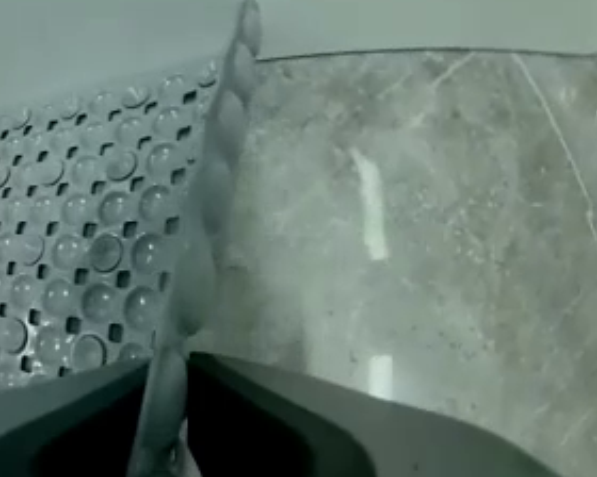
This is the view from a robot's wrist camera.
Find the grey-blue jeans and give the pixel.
not visible
